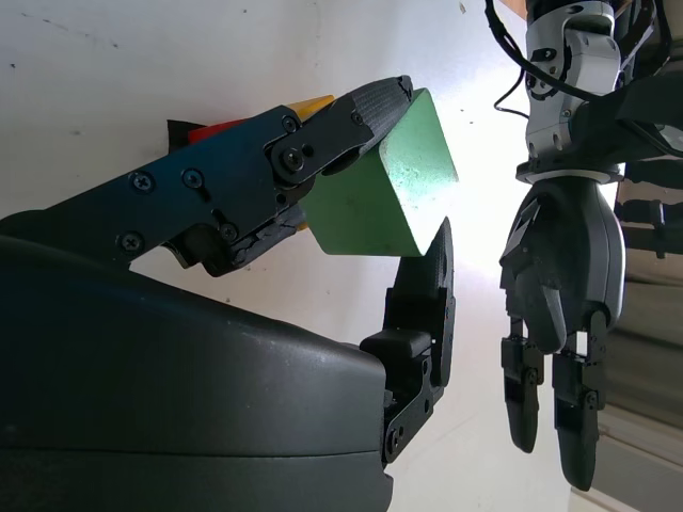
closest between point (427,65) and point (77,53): point (77,53)
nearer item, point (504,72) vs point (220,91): point (220,91)
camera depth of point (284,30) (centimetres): 27.3
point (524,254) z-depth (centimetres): 26.4
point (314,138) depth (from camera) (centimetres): 9.6
